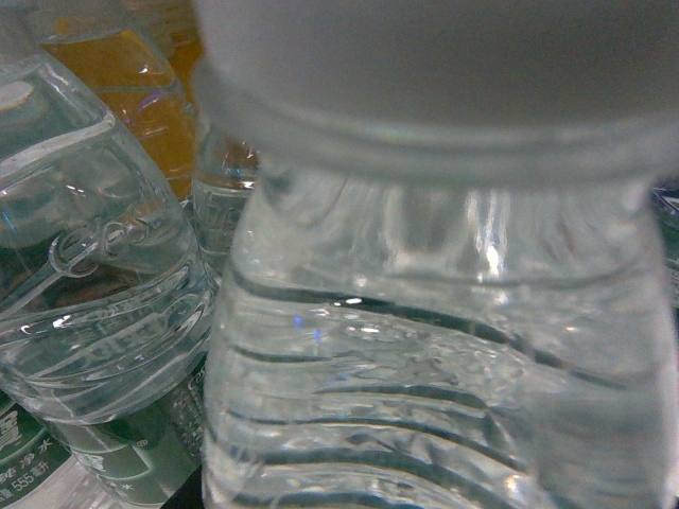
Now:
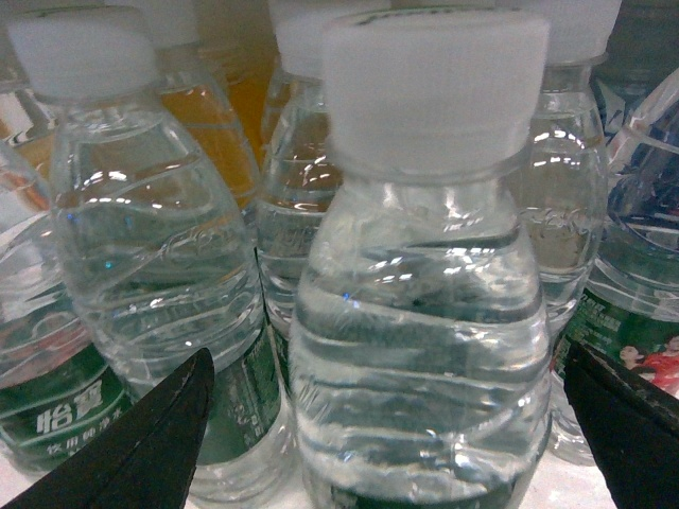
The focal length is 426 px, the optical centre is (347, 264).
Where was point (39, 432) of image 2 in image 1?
out of view
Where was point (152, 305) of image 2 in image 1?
[55, 326]
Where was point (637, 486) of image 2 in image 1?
on the gripper
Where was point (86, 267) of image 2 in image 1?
out of view
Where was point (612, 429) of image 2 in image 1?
on the gripper
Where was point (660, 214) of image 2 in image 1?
out of view
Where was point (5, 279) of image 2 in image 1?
out of view
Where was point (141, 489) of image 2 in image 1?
on the gripper
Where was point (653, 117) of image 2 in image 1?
out of view
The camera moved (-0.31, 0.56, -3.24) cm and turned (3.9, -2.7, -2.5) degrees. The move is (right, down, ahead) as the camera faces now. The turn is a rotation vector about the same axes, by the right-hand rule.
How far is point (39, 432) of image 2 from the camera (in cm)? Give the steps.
In image 1: out of view, so can't triangulate
Depth by eye ~ 15.8 cm
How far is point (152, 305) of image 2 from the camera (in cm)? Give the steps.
In image 1: (55, 326)
Lens distortion: small
Corrected for the turn = (55, 326) rotated by (-3.9, 2.7, 2.5) degrees = (78, 341)
Shift in x = 78 - 152 = -74 px
Pixels from centre = 78 - 347 = -269 px
Depth = (focal length * move right - pixels from centre * move ahead) / shift = (426 * (-0.31) - (-269) * (-3.24)) / (-74) = (-132.06 - 871.56) / (-74) = -1003.62 / (-74) = 13.6 cm
